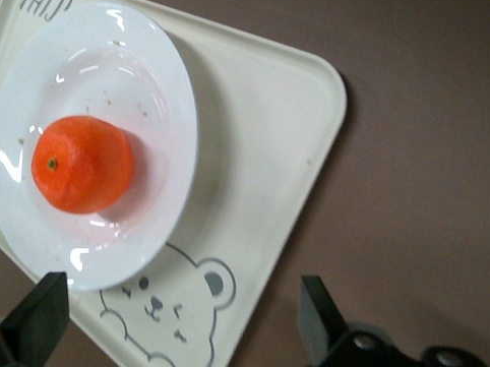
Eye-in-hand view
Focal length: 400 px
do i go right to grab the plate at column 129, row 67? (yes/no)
no
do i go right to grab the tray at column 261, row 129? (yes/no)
yes
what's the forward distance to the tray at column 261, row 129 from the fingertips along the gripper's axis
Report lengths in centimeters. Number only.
11.6
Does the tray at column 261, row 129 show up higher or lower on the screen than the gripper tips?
higher
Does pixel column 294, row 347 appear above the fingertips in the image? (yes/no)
no
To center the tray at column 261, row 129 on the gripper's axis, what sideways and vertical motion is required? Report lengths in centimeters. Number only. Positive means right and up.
4.6, 5.5
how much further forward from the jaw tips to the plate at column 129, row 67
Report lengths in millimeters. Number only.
187
